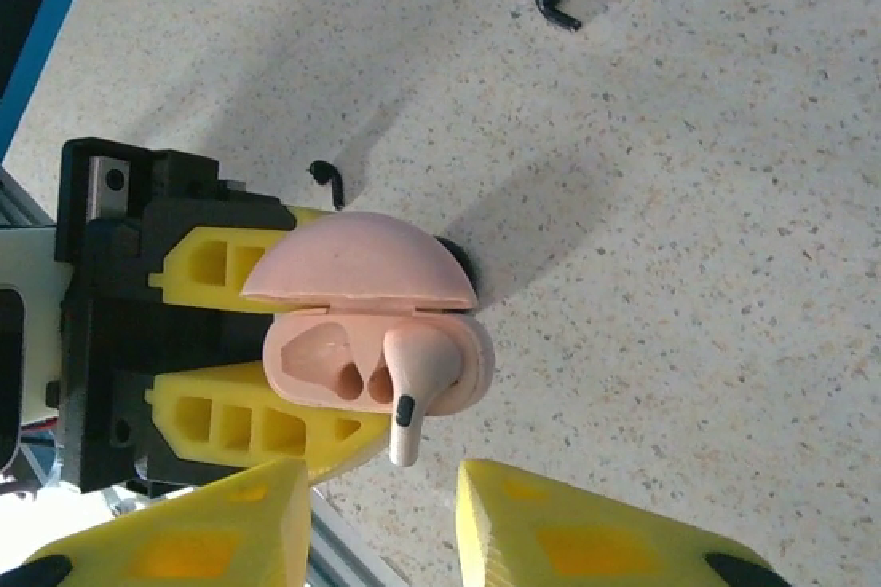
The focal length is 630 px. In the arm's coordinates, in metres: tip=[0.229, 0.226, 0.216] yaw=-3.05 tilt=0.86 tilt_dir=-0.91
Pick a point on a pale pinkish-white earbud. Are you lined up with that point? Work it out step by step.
Pale pinkish-white earbud: at (422, 354)
Going straight down, the gripper lands at: (642, 432)
Offset right in the image ≈ -0.005 m
Offset up in the image ≈ 0.022 m
Image right, in the arm's axes = (cos(yaw), sin(yaw)) = (cos(-3.05), sin(-3.05)) = (-0.996, -0.091)
Image up, in the arm's axes = (-sin(yaw), cos(yaw)) = (0.091, -0.996)
Move = offset right × image right + offset up × image up = -0.005 × (-0.996, -0.091) + 0.022 × (0.091, -0.996) = (0.007, -0.021) m
Goal = tip + move = (0.229, 0.226) + (0.007, -0.021) = (0.236, 0.205) m
Distance to move = √(0.007² + (-0.021)²) = 0.022 m
Lined up (within 0.02 m)? 0.022 ≥ 0.02, so no
